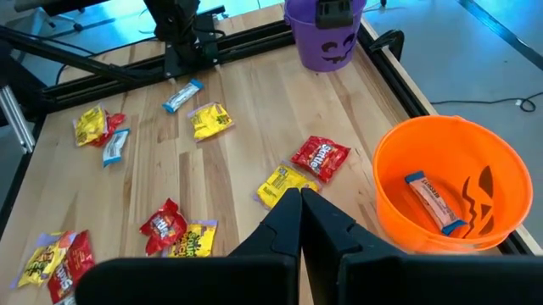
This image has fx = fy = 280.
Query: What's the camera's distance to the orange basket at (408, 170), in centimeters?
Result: 38 cm.
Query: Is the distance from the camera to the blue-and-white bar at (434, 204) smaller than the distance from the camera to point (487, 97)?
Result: Yes.
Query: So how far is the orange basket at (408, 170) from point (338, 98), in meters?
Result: 0.19 m.
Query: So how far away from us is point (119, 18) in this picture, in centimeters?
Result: 254 cm.
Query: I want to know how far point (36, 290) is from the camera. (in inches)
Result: 16 in.
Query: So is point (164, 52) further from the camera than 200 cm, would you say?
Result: No.
